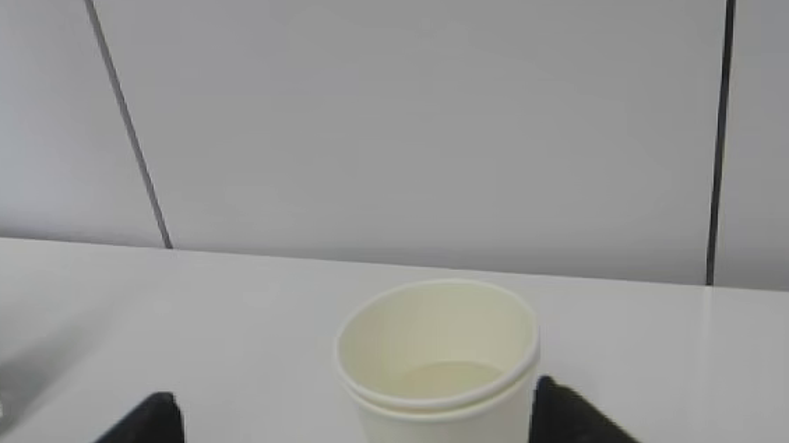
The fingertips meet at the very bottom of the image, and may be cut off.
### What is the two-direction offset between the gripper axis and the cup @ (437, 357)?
right: 3.6 centimetres, down: 6.8 centimetres

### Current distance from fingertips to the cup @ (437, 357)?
16.3 centimetres

